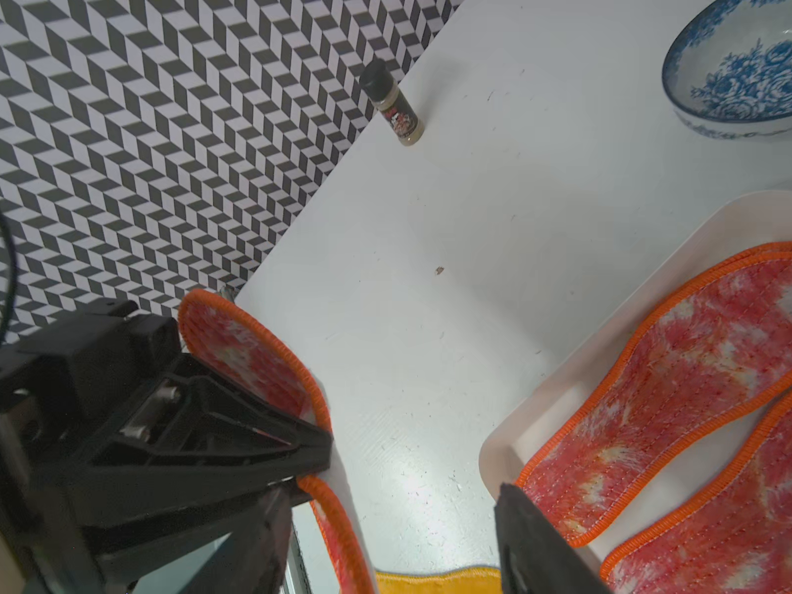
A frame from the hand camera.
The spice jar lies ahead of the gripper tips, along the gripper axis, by 42.6 cm.
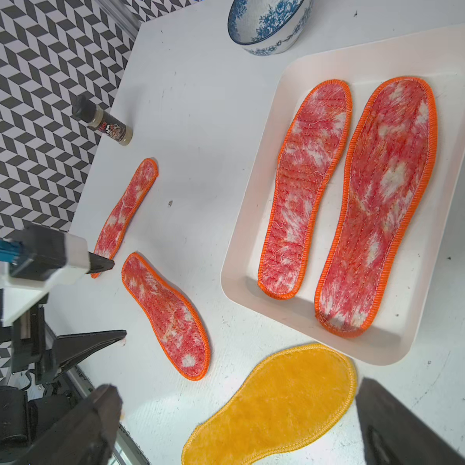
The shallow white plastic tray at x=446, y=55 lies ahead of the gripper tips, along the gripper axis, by 22.1 cm.
